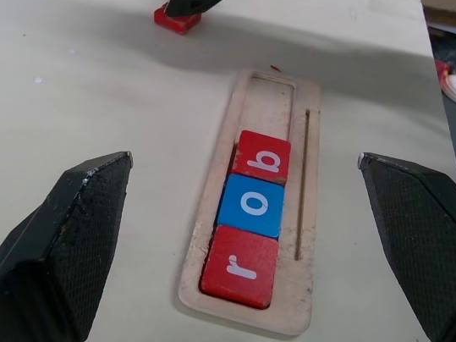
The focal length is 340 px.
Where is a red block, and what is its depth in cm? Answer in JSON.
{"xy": [176, 19], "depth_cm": 26.6}
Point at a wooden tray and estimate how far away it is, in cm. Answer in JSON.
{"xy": [308, 215], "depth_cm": 16.6}
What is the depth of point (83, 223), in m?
0.069
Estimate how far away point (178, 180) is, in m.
0.182
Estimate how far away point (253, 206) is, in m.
0.160
